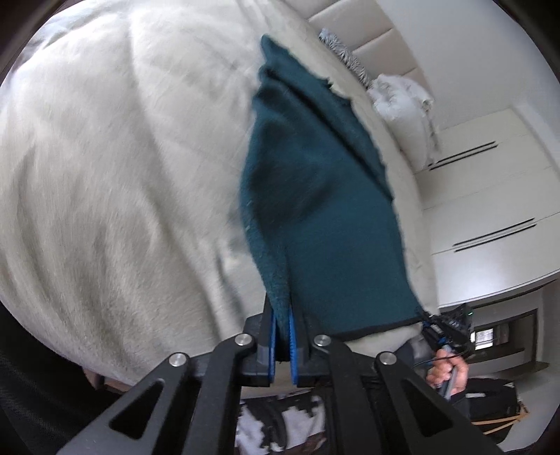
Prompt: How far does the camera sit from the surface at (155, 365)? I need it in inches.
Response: 3.4in

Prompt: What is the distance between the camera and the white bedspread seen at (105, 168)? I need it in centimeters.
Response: 8.7cm

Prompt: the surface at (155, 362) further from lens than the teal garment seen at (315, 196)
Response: no

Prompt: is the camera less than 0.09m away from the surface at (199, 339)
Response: no

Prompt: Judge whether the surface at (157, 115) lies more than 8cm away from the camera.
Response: yes

